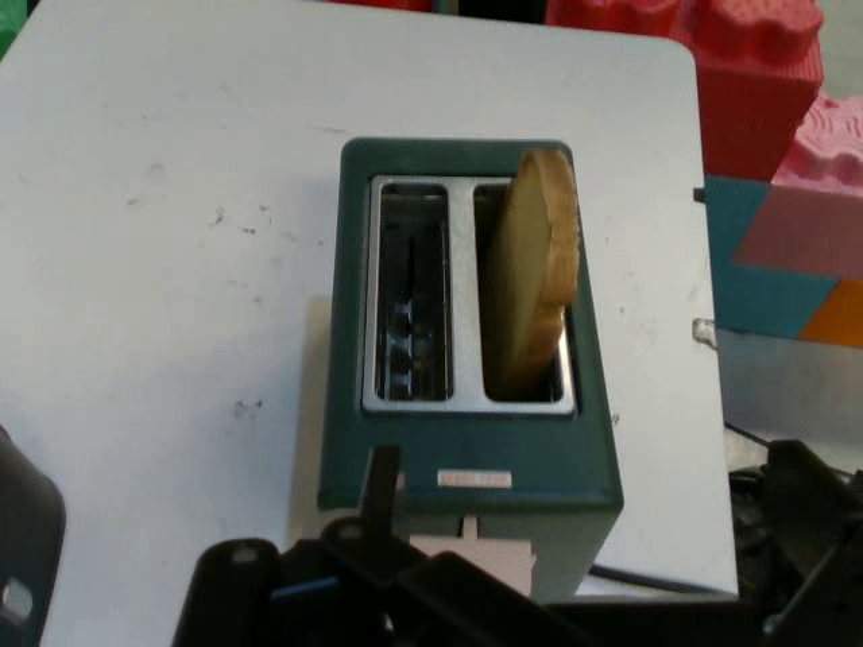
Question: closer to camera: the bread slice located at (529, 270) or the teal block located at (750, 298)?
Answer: bread slice

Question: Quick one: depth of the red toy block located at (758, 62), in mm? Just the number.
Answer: 878

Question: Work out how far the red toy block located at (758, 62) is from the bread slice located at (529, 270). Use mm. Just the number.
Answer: 641

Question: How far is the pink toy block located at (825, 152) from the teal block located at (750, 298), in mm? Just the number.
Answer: 259

